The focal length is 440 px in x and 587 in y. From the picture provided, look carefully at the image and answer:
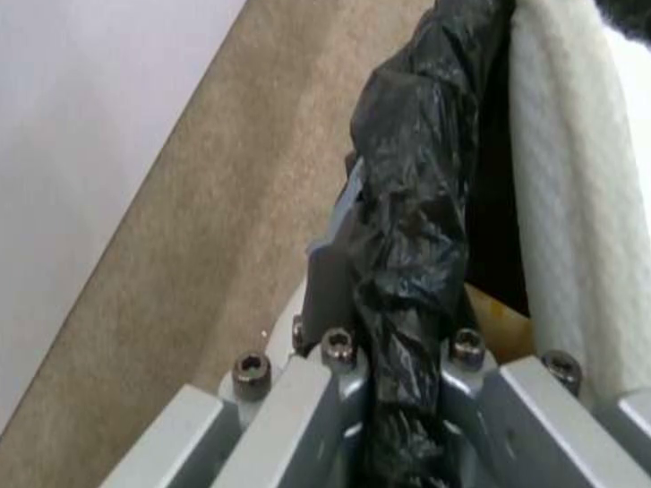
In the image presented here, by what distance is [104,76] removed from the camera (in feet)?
1.198

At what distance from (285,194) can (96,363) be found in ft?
0.880

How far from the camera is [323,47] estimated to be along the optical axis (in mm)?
728

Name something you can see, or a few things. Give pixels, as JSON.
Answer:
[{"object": "black bag", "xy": [411, 213]}]

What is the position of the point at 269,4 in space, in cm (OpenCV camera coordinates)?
(-9.1, -30.1, 73.5)

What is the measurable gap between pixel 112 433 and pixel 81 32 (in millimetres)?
279

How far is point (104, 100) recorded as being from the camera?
0.377 metres

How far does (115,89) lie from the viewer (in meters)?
0.389

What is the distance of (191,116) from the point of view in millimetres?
601

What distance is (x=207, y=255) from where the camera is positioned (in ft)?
1.740

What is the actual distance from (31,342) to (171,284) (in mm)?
140

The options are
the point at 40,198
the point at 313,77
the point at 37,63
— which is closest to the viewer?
the point at 37,63

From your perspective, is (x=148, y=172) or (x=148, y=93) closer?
(x=148, y=93)

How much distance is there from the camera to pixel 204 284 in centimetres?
51.5

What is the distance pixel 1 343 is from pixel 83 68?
7.07 inches

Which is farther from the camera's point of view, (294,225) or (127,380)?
(294,225)

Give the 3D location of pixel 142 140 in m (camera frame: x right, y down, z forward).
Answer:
(-0.200, -0.086, 0.488)

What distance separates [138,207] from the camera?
0.530 metres
